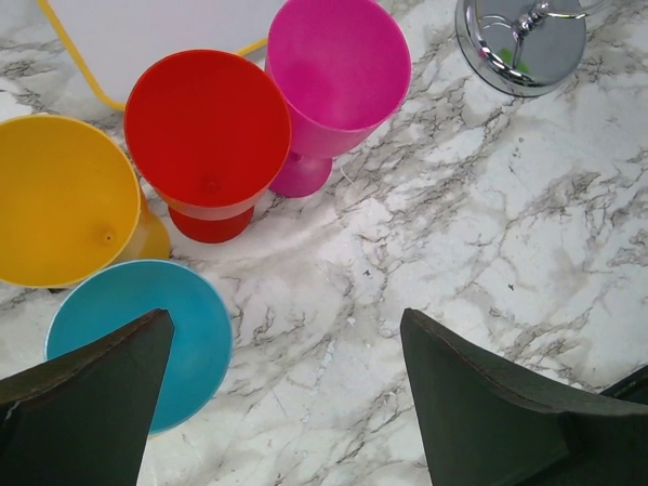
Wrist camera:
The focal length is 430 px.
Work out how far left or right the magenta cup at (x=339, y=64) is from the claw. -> 3.0 cm right
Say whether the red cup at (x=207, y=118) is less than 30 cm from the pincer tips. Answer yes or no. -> yes
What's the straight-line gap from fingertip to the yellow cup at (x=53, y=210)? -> ~18.5 cm
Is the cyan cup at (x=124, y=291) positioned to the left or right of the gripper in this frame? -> left
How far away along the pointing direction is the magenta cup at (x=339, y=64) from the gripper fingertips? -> ~20.8 cm
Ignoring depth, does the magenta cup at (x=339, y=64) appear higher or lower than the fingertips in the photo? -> higher
